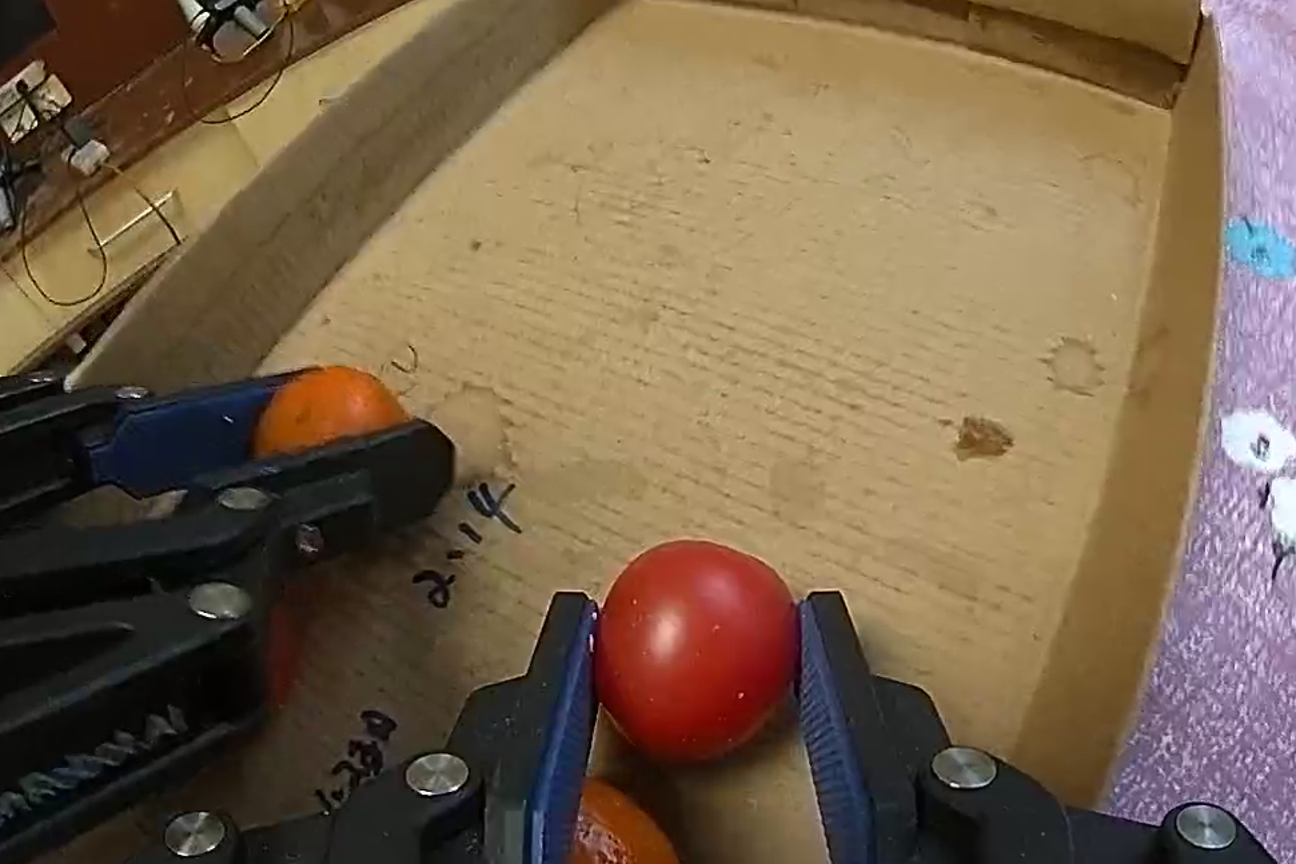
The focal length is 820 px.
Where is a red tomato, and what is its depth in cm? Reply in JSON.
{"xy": [694, 640], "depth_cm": 10.7}
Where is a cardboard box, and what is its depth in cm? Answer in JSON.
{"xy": [813, 242], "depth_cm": 18.5}
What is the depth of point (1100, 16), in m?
0.194
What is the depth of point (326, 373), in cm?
15.1
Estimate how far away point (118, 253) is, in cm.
132.1
